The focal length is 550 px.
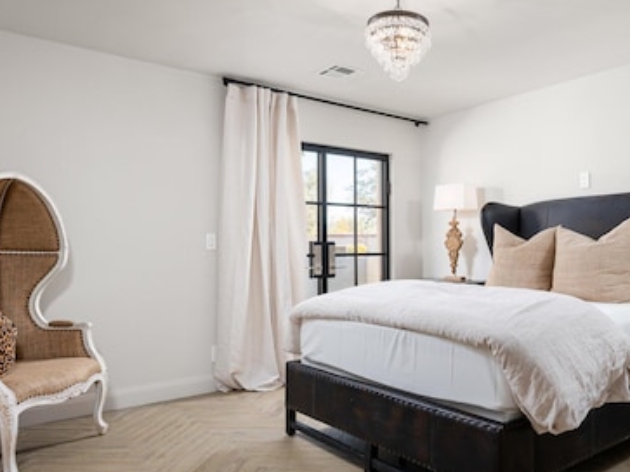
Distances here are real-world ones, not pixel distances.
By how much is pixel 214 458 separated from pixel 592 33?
3.35 m

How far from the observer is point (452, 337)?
218 centimetres

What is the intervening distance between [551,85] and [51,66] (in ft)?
11.9

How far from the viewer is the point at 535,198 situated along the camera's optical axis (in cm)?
442

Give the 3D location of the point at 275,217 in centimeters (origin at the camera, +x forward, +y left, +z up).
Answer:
(462, 30, 14)

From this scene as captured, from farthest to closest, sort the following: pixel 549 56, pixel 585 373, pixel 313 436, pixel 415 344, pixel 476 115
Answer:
1. pixel 476 115
2. pixel 549 56
3. pixel 313 436
4. pixel 415 344
5. pixel 585 373

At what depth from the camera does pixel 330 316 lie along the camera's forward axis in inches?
116

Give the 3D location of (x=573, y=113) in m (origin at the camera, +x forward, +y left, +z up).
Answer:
(4.13, -2.06, 0.98)

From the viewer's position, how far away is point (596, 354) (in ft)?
6.83

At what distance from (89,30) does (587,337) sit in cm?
335

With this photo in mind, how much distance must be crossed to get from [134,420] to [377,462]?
184cm

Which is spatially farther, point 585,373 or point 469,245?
point 469,245

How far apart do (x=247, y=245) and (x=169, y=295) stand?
0.68 m

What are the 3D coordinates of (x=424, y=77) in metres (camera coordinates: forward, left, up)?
(4.27, -0.87, 1.24)

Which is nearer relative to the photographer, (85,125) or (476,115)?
(85,125)

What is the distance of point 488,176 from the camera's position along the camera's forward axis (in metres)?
4.88

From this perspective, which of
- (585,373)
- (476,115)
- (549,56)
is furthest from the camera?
(476,115)

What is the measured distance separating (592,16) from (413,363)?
2.27m

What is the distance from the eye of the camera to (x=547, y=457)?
2086mm

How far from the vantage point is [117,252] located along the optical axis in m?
4.08

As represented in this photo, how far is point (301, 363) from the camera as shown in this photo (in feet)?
10.4

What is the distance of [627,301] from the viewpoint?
300 centimetres
